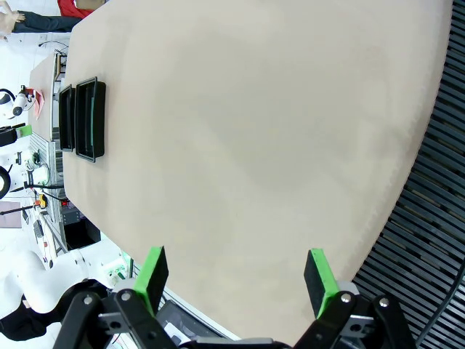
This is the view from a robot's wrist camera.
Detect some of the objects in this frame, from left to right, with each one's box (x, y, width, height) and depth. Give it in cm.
- black plastic tray: [59, 85, 16, 66], 64.7 cm
- black plastic tray: [75, 77, 31, 85], 54.3 cm

